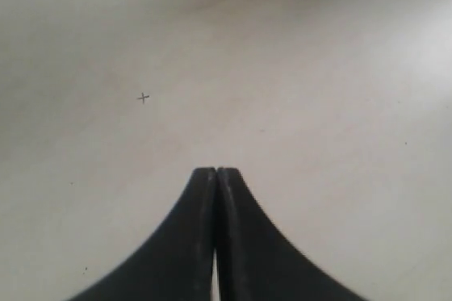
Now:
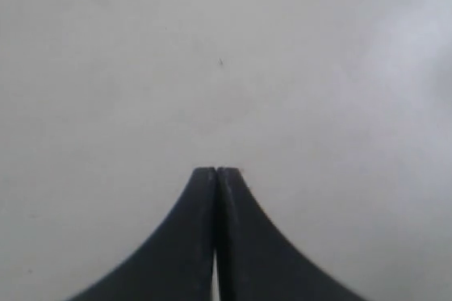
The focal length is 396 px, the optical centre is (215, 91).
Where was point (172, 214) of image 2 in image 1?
on the gripper
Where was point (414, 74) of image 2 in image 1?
[383, 86]
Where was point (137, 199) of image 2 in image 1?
[49, 291]
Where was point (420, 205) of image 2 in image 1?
[381, 251]
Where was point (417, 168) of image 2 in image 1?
[380, 205]
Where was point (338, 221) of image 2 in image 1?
hidden
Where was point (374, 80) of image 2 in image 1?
[334, 100]
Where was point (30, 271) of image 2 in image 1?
out of view
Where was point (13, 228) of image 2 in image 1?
out of view
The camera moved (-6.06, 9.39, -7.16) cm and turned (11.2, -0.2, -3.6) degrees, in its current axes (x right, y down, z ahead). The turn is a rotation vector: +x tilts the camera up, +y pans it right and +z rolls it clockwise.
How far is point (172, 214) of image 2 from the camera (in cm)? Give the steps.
Same point in image 1: it moves with the camera, so can't triangulate
Depth ≈ 8.9 cm
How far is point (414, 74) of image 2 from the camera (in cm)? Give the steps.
Same point in image 1: (383, 86)
Lens distortion: small
Without the rotation = (383, 86) rotated by (-11.2, 0.2, 3.6) degrees = (385, 175)
Parallax in y = 175 - 74 = 101 px
Pixels from centre = 175 - 91 = 84 px
Depth = (focal length * move down - pixels from centre * move ahead) / parallax = (396 * 9.39 - 84 * (-7.16)) / 101 = (3718.44 - (-601.44)) / 101 = 4319.88 / 101 = 42.8 cm
